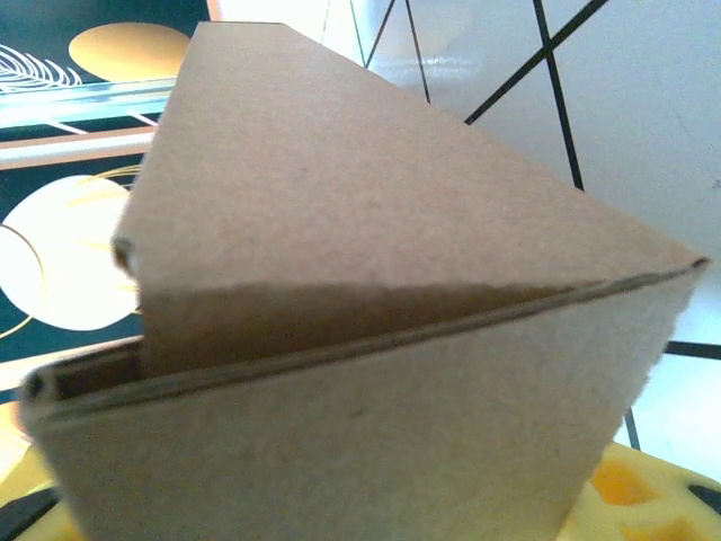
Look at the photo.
3D distance between pixel (70, 124) and pixel (718, 254) - 35 inches
camera-to-pixel (642, 424) distance - 5 inches
pixel (552, 116) z-depth - 6 inches
nearest to cam (pixel (33, 43)|pixel (718, 254)) - pixel (718, 254)
